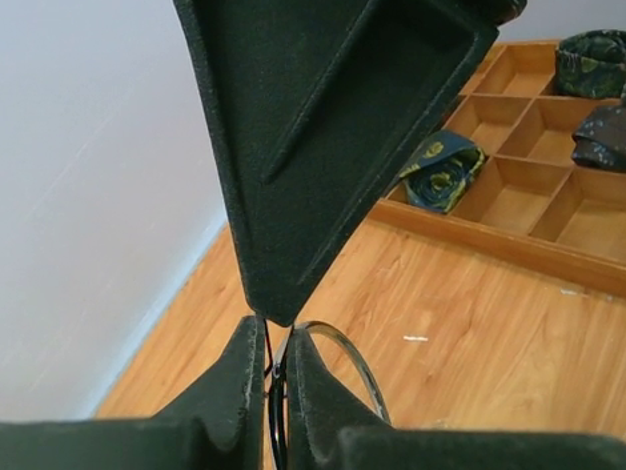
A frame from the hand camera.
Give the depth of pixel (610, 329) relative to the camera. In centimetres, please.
43.2 cm

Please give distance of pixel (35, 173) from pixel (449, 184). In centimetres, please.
51.4 cm

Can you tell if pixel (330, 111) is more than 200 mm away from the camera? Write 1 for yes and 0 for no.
0

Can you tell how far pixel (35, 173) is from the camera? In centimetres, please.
65.8 cm

